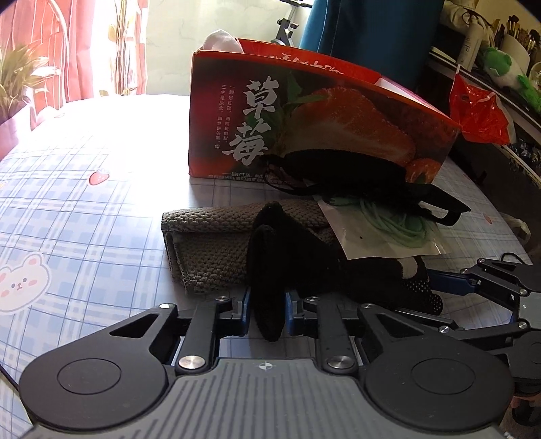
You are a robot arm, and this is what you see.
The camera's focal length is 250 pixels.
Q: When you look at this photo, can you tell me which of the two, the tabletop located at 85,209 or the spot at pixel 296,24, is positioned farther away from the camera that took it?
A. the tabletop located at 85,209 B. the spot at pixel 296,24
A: B.
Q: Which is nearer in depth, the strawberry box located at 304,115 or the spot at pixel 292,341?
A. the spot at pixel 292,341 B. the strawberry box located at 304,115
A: A.
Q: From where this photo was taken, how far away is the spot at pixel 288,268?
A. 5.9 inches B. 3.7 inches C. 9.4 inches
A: A.
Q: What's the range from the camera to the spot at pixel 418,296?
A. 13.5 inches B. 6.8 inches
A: B.
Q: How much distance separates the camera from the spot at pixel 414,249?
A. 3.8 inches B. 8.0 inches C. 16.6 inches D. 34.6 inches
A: B.
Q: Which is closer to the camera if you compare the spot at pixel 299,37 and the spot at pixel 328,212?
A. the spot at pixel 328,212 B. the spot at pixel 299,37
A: A.
